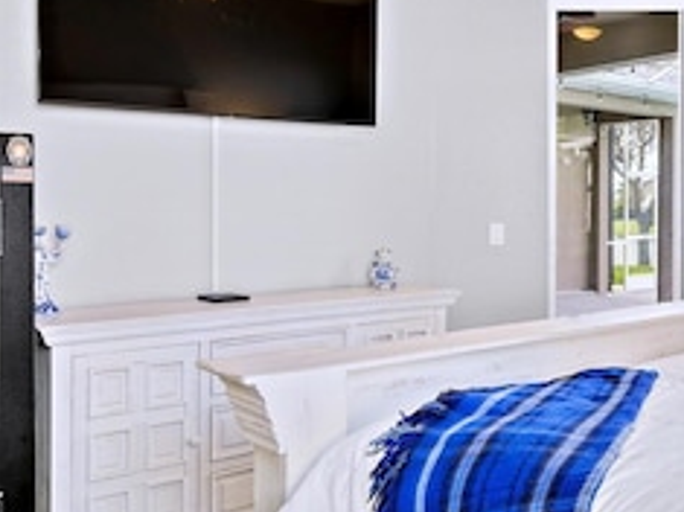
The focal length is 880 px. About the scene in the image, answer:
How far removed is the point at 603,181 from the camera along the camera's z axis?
421 cm

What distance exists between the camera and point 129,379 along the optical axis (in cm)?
295

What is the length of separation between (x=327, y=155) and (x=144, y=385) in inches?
52.4

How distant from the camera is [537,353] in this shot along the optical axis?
204 centimetres

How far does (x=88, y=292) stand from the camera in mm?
3246

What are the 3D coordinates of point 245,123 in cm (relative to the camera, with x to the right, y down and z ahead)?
(-36, -53, 361)

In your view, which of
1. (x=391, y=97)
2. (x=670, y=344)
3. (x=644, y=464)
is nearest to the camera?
(x=644, y=464)

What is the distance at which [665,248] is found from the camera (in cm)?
414

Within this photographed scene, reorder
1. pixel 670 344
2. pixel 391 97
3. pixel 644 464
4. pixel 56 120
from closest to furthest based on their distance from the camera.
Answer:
pixel 644 464 → pixel 670 344 → pixel 56 120 → pixel 391 97

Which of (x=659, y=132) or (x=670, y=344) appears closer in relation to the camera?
(x=670, y=344)

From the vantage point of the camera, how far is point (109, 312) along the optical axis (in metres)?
3.08

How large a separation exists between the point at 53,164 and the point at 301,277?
3.46 ft

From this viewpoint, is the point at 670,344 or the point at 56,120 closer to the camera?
the point at 670,344

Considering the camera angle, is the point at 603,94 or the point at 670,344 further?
the point at 603,94

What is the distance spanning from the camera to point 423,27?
410 cm

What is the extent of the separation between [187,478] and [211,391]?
30 centimetres

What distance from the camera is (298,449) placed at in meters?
1.69

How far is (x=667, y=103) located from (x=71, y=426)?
297 centimetres

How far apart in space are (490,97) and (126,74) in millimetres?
1670

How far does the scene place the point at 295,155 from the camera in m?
3.74

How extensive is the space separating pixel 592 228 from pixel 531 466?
3.08m

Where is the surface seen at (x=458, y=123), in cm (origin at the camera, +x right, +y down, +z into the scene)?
(57, -63, 412)

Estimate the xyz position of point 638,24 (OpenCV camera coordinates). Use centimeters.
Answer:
(145, -113, 409)
